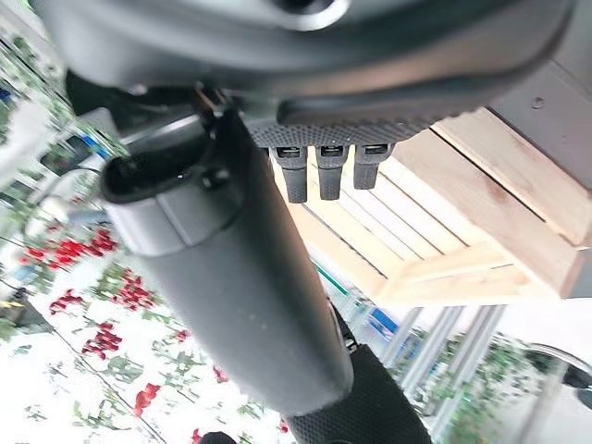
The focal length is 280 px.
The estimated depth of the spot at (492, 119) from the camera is 31.3 cm.
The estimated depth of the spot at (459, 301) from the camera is 39.2 cm.
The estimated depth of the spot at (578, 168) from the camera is 29.0 cm.
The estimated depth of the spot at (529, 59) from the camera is 4.8 cm.
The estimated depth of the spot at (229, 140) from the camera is 5.5 cm.
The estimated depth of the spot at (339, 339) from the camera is 9.5 cm.
